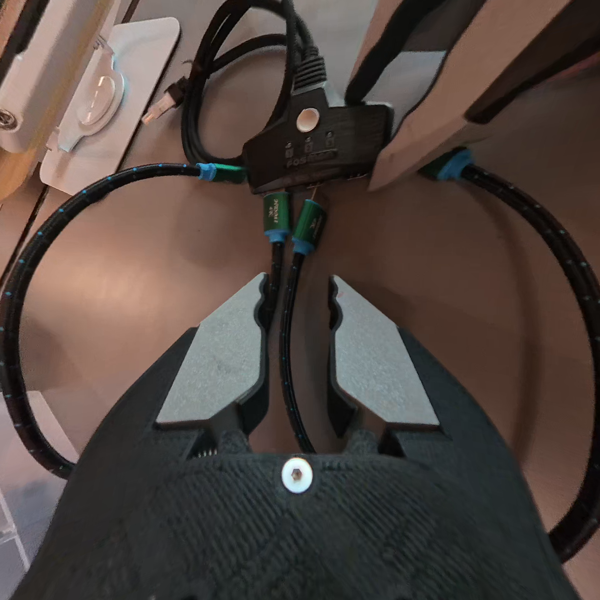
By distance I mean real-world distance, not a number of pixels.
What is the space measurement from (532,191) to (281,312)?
0.497 ft

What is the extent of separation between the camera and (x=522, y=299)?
122 mm

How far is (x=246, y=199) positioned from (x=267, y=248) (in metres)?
0.05

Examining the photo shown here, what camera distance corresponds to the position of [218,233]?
0.668ft

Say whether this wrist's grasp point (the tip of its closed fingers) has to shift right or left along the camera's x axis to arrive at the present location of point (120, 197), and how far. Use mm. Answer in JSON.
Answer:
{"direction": "left", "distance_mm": 188}

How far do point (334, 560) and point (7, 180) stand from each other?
29.5 cm

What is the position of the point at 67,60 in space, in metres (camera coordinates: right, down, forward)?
(-0.169, -0.174, 0.183)

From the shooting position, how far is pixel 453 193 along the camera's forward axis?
143 millimetres

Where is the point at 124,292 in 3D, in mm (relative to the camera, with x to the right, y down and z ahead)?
(-163, -7, 234)

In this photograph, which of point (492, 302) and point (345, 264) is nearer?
point (492, 302)

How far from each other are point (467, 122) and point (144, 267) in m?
0.25

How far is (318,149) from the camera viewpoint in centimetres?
15.2

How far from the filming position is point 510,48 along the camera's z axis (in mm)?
82

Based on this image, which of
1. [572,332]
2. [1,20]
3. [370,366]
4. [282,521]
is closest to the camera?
[282,521]

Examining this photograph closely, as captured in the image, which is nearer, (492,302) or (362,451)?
(362,451)

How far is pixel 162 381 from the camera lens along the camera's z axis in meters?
0.07

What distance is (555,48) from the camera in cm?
7.4

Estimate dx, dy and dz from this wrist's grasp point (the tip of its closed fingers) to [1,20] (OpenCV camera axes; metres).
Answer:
(-0.192, -0.165, 0.010)

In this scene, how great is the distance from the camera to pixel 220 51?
244mm

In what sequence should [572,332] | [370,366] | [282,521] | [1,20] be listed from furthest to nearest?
1. [1,20]
2. [572,332]
3. [370,366]
4. [282,521]

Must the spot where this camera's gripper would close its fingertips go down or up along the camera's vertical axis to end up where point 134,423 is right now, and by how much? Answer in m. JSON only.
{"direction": "down", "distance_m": 0.046}

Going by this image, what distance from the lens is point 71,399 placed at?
0.23m

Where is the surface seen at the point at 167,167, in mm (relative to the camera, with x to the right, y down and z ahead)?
(-80, -80, 152)

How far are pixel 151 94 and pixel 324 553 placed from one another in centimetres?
39.4

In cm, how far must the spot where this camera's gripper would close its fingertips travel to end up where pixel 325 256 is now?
2.5

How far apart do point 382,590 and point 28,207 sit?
0.51 meters
